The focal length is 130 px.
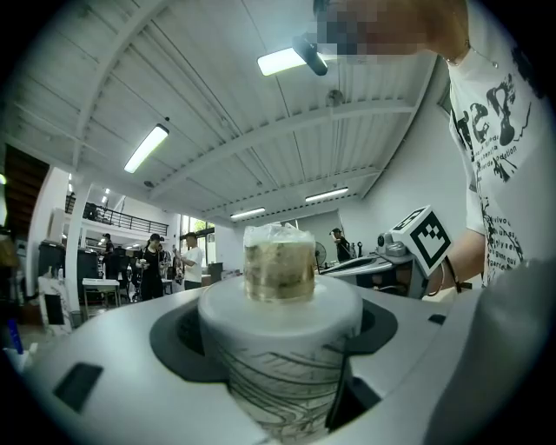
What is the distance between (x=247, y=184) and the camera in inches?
132.55

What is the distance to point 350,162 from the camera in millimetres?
2913

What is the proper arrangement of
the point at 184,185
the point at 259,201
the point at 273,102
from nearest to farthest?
the point at 273,102 → the point at 184,185 → the point at 259,201

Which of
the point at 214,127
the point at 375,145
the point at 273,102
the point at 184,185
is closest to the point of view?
the point at 273,102

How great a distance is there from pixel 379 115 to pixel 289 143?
173.1 centimetres

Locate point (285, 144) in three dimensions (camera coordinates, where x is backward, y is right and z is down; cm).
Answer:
(-225.0, 14.1, -142.9)

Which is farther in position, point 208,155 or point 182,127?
point 208,155

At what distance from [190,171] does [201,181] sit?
2.054ft

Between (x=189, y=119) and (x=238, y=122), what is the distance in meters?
0.737

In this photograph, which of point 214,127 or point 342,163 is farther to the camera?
point 342,163

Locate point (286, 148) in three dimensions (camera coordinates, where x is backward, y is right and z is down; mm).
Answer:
(-2339, 162, -1408)

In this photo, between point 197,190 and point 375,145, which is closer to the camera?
point 375,145

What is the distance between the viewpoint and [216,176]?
2.845 metres

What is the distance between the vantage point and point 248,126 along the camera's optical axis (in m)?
1.797

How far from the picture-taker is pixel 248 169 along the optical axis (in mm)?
2772

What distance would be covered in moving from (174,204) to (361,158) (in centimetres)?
560.3

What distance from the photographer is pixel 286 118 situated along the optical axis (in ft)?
5.668

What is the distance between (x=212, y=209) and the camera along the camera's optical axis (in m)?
4.502

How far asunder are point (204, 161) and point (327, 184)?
3.266 metres

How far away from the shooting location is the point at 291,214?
5.665 meters

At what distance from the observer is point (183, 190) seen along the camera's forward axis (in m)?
3.113

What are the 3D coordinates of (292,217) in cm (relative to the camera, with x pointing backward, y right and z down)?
(-562.6, 62.5, -14.8)

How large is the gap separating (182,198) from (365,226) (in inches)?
262.94
